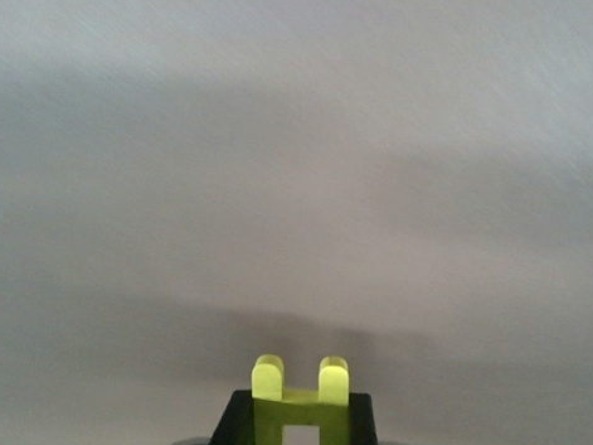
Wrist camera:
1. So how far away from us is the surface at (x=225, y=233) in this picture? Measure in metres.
0.184 m.
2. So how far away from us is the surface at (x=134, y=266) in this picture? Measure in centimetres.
19.2 cm.
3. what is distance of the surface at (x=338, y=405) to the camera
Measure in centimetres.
14.6 cm.
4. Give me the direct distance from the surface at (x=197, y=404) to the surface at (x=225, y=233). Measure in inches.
3.0 in.
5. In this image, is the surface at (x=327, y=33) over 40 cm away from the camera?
No.
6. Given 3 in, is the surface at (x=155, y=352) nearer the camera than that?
No.
